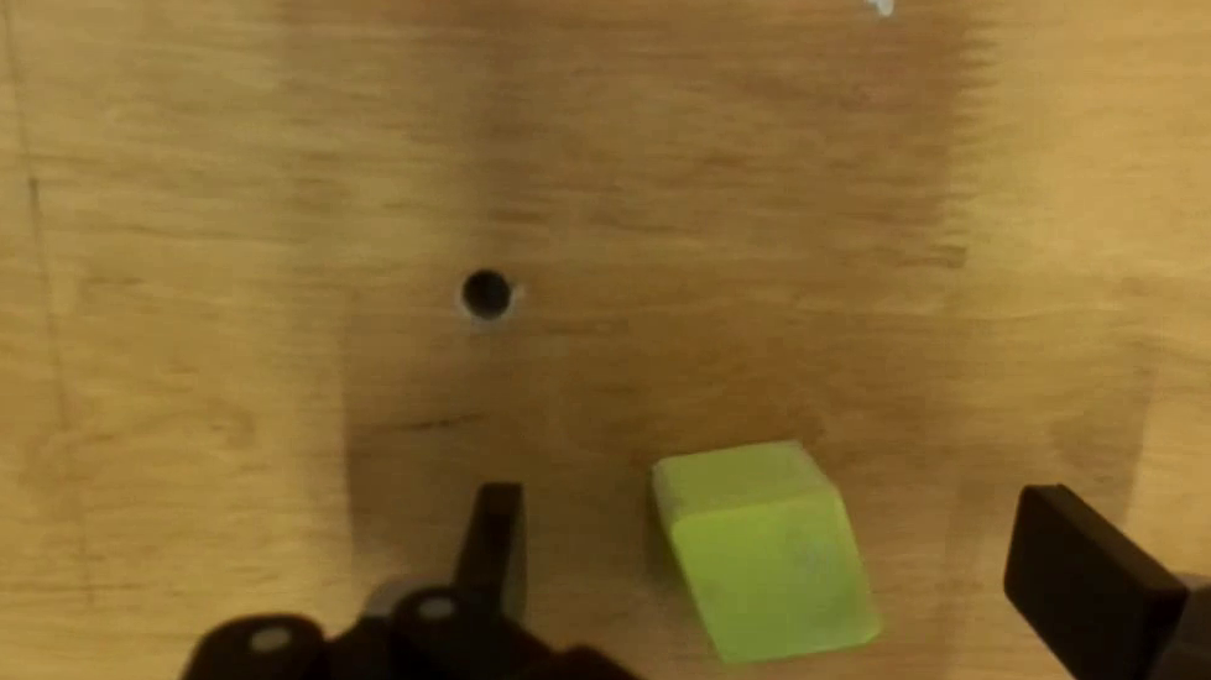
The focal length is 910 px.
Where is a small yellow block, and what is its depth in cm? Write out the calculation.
Pixel: (753, 517)
Edge pixels: (732, 448), (797, 654)
Span in the image = sqrt((797 - 732)^2 + (654 - 448)^2) = 216 px
Actual span ≈ 3.9 cm
Depth = focal length * actual span / span in the image = 910 * 3.9 / 216 = 16.4 cm
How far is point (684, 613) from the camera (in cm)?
18.6
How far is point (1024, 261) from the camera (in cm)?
16.9
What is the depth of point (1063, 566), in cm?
14.5
